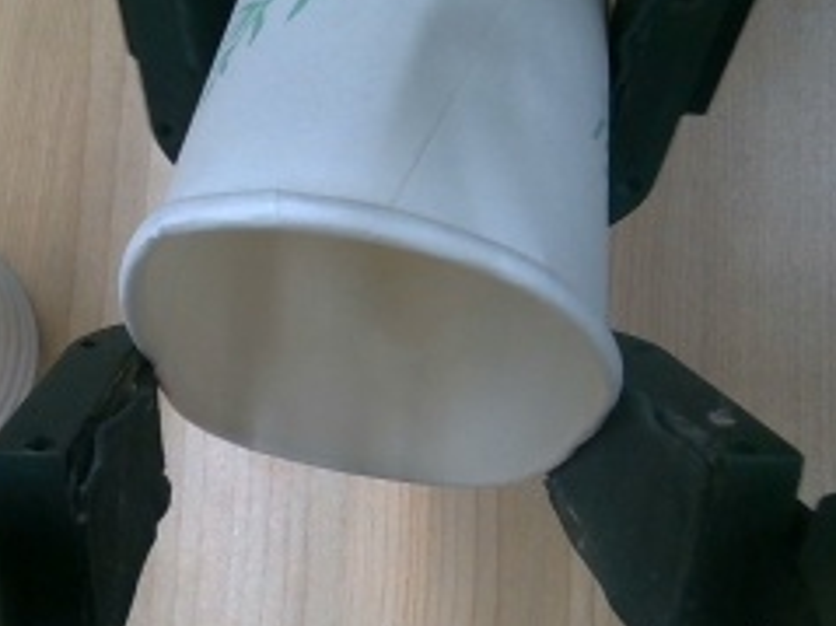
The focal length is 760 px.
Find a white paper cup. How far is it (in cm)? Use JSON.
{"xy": [407, 124], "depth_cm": 6.8}
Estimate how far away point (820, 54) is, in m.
0.185
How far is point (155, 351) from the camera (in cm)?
9.5
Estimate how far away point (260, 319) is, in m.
0.090
